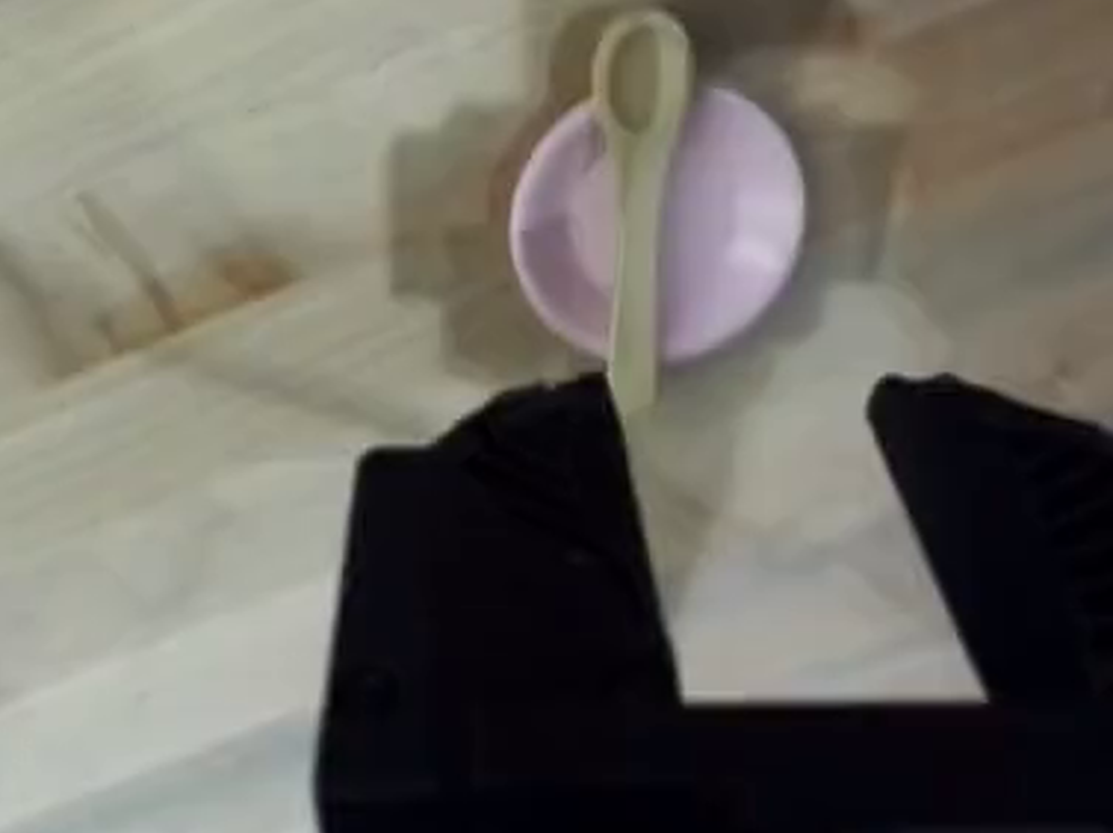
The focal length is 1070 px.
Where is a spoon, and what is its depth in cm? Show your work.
Pixel: (642, 57)
Opposite edges: (642, 13), (642, 409)
Size in the image = 409 - 13 = 396 px
Actual size ≈ 10.5 cm
Distance from the camera = focal length · actual size / size in the image = 1070 · 10.5 / 396 = 28.4 cm
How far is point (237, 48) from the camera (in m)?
0.27
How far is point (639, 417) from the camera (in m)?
0.32
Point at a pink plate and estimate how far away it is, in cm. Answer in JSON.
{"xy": [733, 193], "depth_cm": 29.1}
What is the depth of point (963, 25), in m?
0.28
